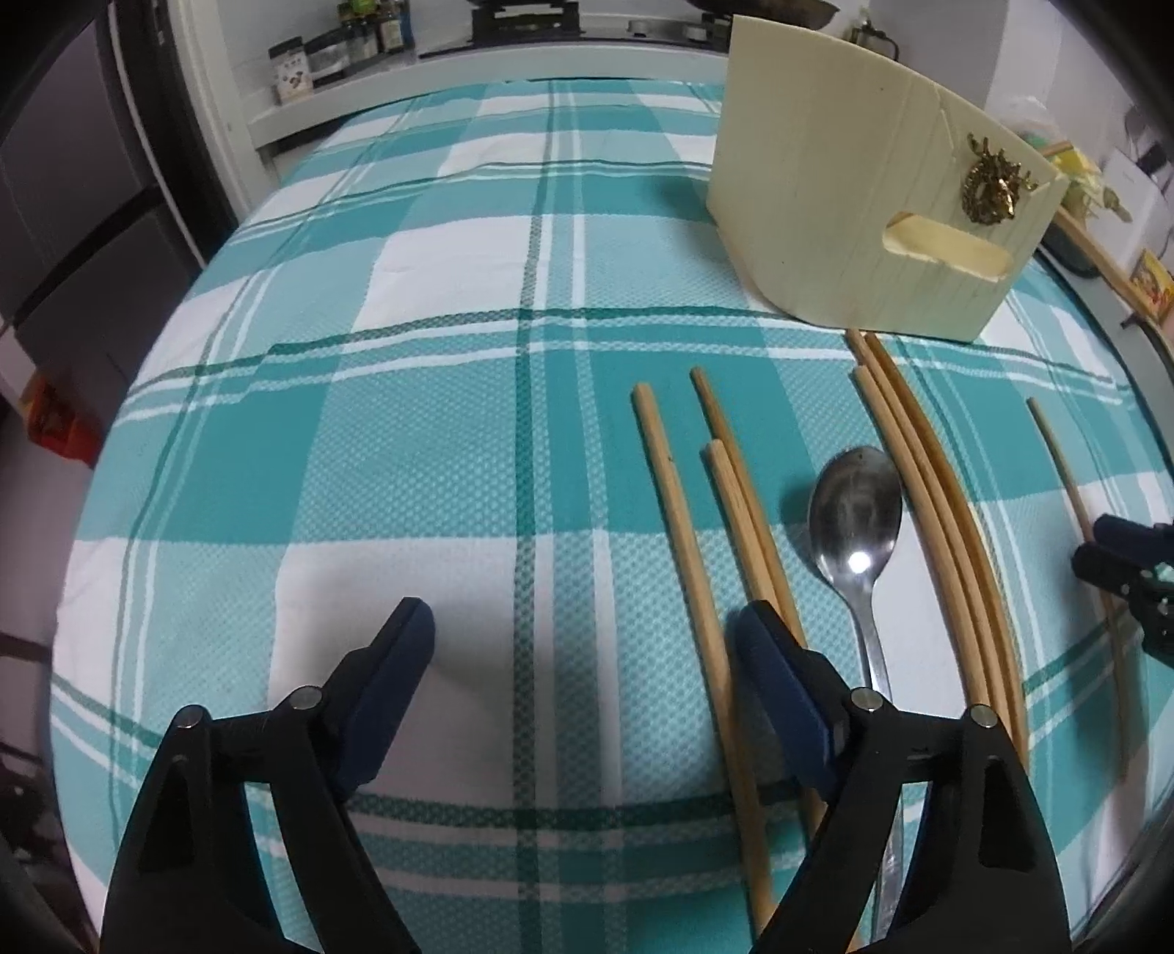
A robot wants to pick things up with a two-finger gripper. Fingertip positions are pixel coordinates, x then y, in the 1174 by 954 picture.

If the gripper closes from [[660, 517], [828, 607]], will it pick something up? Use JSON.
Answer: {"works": false, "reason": "misses"}

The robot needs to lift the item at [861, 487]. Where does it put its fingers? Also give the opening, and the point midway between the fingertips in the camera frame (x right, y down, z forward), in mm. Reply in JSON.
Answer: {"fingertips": [[779, 500], [902, 539]], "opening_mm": 46, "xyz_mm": [79, 10, 120]}

